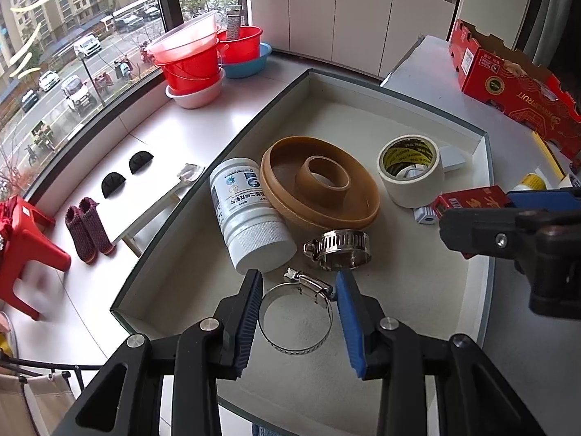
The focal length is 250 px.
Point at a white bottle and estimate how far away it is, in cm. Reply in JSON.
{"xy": [257, 238], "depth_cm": 13.1}
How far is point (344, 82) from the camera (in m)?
0.238
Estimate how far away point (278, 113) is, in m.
0.221
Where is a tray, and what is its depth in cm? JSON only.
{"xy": [312, 398], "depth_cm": 11.9}
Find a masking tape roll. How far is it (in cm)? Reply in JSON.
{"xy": [407, 151], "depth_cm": 17.9}
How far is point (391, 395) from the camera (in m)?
0.048
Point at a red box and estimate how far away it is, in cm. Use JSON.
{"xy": [492, 84], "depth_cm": 26.4}
